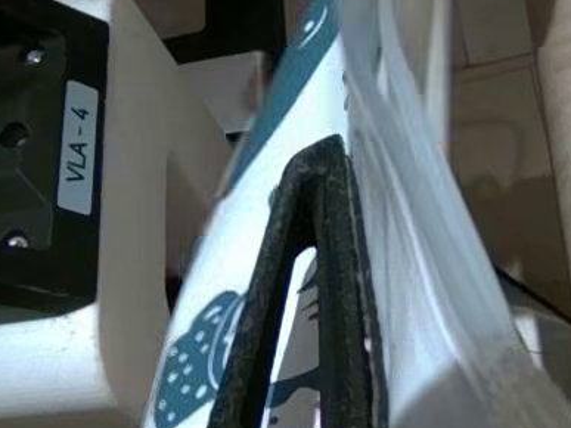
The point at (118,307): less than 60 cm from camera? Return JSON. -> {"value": true}
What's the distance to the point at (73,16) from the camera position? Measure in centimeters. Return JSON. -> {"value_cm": 28.1}
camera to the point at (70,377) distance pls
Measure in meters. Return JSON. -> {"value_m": 0.251}
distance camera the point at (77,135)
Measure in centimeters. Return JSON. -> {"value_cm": 26.5}
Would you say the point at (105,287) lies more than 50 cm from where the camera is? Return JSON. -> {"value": false}
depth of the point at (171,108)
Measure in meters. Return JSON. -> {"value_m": 0.337}
